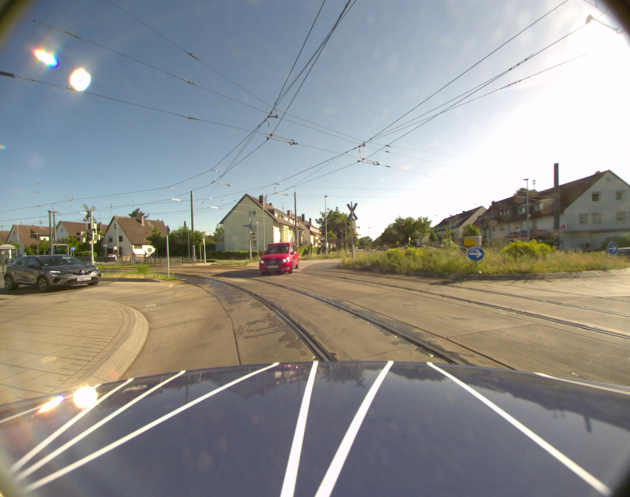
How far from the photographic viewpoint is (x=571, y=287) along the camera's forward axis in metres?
6.84

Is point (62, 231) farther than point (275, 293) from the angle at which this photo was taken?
Yes

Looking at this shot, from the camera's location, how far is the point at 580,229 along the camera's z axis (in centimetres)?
2833

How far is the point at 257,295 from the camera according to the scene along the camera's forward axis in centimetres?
789

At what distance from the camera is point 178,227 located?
131 ft

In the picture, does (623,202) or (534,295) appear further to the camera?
(623,202)

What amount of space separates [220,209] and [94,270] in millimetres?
11889

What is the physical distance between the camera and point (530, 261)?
874 centimetres

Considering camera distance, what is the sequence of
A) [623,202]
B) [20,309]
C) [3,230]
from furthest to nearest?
[3,230] > [623,202] > [20,309]

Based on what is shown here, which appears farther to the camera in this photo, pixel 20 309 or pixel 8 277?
pixel 8 277

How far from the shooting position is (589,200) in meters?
29.3

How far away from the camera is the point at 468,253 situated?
9.14m

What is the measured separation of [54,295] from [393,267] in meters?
15.5

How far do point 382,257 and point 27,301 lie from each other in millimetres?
14624

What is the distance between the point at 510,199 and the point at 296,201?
4522 centimetres

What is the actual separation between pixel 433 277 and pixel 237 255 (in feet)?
104

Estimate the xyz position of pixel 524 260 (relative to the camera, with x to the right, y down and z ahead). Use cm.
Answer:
(865, 41, 920)

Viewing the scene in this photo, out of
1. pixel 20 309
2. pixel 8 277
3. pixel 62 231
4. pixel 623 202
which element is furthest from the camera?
pixel 62 231

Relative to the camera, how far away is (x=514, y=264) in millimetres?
9182

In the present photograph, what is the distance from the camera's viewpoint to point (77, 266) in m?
10.6

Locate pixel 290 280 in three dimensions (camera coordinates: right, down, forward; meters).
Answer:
(-1.31, 1.50, 11.12)

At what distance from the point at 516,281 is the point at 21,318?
14585 mm

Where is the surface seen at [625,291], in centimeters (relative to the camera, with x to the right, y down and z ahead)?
(857, 113, 614)
